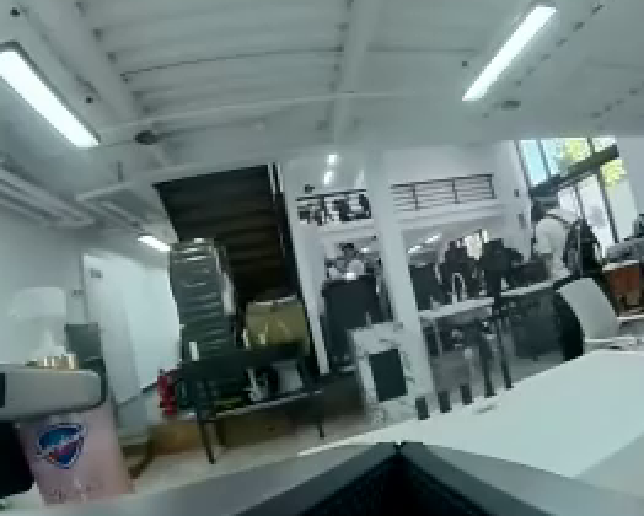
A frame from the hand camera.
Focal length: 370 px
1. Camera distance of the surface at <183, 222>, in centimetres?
around 437.7 cm
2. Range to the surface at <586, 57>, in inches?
around 105.6 in
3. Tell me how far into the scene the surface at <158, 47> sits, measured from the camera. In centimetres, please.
around 224.7 cm
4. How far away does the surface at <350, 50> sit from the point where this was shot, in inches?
around 95.0 in
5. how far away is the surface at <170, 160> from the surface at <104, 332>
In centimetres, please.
around 260.9 cm
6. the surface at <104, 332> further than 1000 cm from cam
nope
